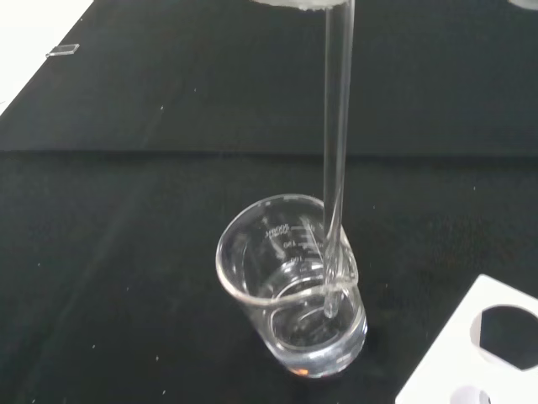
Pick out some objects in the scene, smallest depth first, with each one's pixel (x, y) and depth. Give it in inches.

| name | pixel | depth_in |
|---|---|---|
| white rack with holes | [456, 369] | 8.3 |
| clear glass beaker | [269, 257] | 12.2 |
| small clear plastic piece | [66, 49] | 26.7 |

